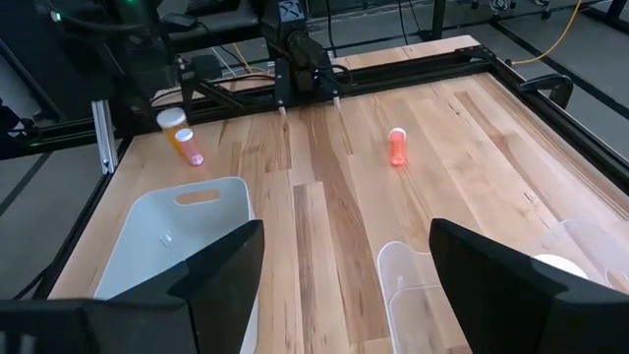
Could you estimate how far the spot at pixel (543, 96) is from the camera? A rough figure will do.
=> 52 centimeters
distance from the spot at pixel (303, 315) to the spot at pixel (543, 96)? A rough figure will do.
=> 51 centimeters
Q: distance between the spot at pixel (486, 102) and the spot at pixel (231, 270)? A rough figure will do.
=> 59 centimeters
